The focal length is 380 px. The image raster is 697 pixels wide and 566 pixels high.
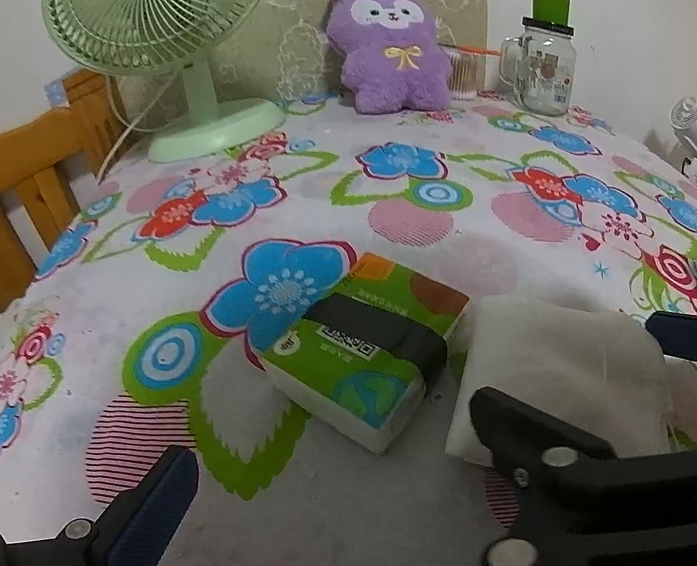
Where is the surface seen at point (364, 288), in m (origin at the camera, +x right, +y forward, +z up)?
(0.007, 0.155, -0.002)

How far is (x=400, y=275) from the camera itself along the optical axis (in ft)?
0.525

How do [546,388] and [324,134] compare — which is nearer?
[546,388]

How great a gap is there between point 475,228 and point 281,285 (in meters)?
0.123

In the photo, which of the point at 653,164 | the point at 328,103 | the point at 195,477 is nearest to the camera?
the point at 195,477

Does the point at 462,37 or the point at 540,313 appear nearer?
the point at 540,313

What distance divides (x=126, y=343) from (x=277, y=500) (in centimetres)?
12.0

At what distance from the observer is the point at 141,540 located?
0.064 meters

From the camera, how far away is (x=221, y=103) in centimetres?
46.8

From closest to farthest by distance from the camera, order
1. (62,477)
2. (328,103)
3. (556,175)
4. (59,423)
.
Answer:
(62,477) < (59,423) < (556,175) < (328,103)

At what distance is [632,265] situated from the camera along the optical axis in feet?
0.649

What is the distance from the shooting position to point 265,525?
108 mm

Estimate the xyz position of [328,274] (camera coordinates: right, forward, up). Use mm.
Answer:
(-11, 202, 4)

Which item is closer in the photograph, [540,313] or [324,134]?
[540,313]

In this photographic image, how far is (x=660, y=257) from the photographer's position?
0.670 ft

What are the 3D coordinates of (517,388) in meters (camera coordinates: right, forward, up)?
(0.057, 0.117, -0.034)

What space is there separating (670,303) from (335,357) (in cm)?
20.5

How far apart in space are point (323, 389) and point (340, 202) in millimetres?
165

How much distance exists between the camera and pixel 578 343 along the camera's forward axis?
12.5cm

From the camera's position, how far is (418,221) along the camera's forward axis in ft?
0.772

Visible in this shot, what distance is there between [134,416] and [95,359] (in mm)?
51

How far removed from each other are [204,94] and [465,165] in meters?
0.303

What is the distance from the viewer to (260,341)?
171mm
